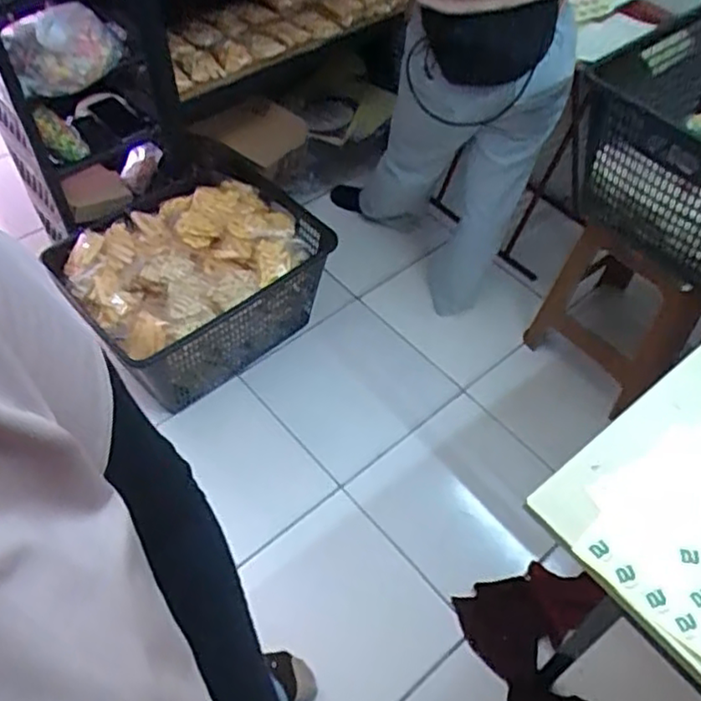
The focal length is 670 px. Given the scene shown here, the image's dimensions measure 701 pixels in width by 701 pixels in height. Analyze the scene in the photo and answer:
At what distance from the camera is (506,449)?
156.5 cm

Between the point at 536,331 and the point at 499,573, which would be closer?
the point at 499,573

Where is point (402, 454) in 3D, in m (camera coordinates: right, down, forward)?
(0.121, 0.240, 1.553)

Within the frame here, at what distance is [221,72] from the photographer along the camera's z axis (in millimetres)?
1436

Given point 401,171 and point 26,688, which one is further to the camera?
point 401,171

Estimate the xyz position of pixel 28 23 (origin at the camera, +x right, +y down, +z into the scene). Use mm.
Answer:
(-547, -556, 1144)

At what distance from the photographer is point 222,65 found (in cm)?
144.2

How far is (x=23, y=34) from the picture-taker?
3.788ft

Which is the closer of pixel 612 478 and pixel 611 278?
pixel 612 478

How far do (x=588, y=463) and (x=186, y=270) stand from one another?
99.9 cm

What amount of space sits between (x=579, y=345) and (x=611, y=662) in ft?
2.54

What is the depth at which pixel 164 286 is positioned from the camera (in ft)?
4.75

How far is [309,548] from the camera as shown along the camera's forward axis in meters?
1.48

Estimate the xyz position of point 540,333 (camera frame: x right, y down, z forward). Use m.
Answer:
(0.499, -0.045, 1.752)

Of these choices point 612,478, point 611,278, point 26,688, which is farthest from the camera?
point 611,278

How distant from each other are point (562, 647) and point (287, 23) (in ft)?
4.67

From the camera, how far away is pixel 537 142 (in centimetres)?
143.5

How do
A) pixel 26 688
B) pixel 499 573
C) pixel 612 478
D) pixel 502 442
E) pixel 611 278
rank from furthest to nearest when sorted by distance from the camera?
pixel 611 278 > pixel 502 442 > pixel 499 573 > pixel 612 478 > pixel 26 688

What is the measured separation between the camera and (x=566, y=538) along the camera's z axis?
27.42 inches

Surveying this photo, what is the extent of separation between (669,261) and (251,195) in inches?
36.48

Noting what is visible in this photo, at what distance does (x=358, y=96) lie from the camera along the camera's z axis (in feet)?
6.28

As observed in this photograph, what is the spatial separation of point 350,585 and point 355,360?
0.64 metres

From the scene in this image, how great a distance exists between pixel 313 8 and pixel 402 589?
4.317 feet
